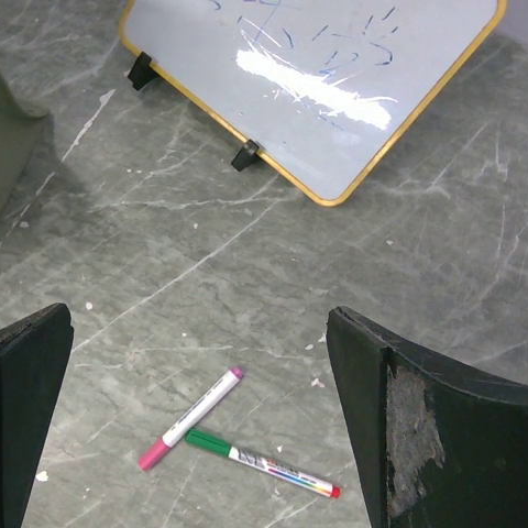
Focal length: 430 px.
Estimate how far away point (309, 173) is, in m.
0.41
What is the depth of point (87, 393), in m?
0.41
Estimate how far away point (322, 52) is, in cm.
37.9
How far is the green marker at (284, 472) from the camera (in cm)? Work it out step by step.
Physical size ≈ 14.0 cm
Edges: (187, 434), (338, 494)
Size in pixels = √((338 - 187)² + (494 - 434)²) = 162 px
Depth = focal length · physical size / size in pixels = 430 · 14.0 / 162 = 37.2 cm
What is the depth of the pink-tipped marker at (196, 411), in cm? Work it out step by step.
Physical size ≈ 12.3 cm
Edges: (140, 467), (240, 369)
Size in pixels = √((240 - 140)² + (467 - 369)²) = 140 px
Depth = focal length · physical size / size in pixels = 430 · 12.3 / 140 = 37.8 cm
